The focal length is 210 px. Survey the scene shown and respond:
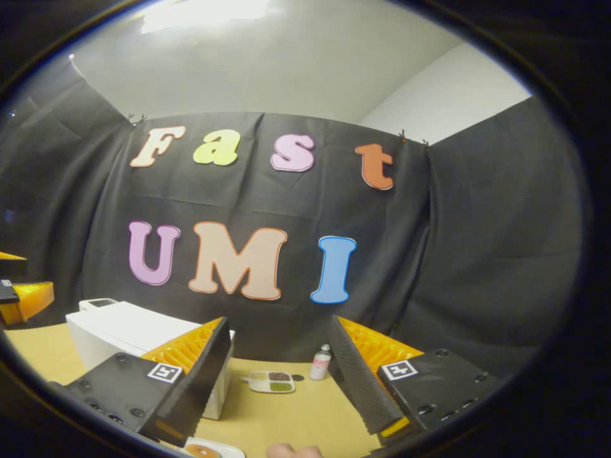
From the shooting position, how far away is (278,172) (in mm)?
840

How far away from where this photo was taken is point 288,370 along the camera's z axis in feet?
2.143

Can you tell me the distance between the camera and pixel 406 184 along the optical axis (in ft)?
3.005

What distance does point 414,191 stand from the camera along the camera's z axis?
2.966ft

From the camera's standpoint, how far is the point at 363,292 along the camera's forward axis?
2.672 ft

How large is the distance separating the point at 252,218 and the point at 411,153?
3.067 feet

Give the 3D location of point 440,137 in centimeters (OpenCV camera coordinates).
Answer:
(85.5, -63.0, 93.1)

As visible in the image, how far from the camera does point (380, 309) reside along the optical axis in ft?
2.757

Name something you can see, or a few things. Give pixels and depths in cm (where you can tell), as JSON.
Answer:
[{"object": "little compartment dish", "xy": [270, 380], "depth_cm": 55.0}, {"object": "microwave", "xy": [126, 333], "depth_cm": 28.9}, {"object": "pale cap", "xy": [326, 347]}]

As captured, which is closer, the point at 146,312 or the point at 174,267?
the point at 146,312

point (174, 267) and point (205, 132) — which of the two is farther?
point (205, 132)

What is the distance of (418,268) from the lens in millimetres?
846

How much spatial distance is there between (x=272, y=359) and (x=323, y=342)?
0.788 feet

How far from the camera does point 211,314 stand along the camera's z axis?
694mm

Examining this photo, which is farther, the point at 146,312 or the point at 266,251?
the point at 266,251

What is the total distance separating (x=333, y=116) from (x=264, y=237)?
1.947 metres

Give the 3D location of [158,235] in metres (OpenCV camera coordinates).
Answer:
(-0.619, 0.026, 0.706)

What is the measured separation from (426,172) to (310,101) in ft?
4.934
